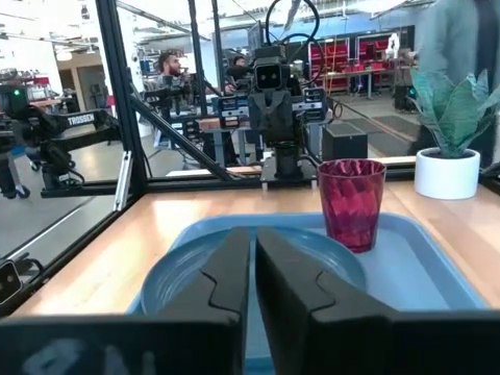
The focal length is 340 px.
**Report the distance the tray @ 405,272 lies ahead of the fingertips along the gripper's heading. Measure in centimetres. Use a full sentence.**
In the gripper's forward direction, the gap from the tips to the tray @ 405,272 measures 24.7 cm.

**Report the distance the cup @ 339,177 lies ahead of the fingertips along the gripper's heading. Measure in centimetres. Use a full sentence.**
In the gripper's forward direction, the gap from the tips to the cup @ 339,177 measures 31.2 cm.

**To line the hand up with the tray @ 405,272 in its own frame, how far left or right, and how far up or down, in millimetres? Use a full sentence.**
Aligning the claw with the tray @ 405,272 in the tool frame takes 209 mm to the right and 181 mm down.

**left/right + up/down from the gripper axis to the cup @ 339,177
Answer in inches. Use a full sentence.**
Aligning the claw with the cup @ 339,177 in the gripper's own frame takes 5.4 in to the right and 3.3 in down.

